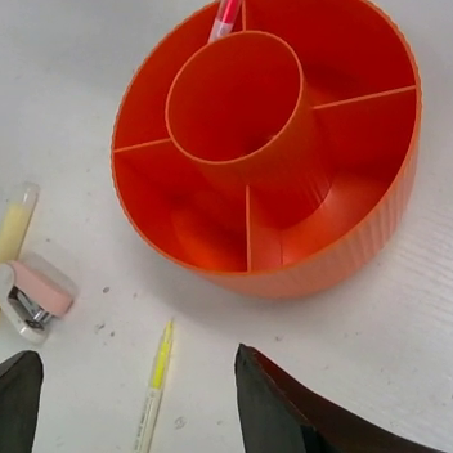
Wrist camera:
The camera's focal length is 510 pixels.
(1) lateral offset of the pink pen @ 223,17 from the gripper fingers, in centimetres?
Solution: Right: 4 centimetres
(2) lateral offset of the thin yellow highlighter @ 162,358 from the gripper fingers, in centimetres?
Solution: Right: 1 centimetre
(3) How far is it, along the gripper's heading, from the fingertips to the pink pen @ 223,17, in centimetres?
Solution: 19 centimetres
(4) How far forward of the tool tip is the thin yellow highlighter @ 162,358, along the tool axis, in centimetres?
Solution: 10 centimetres
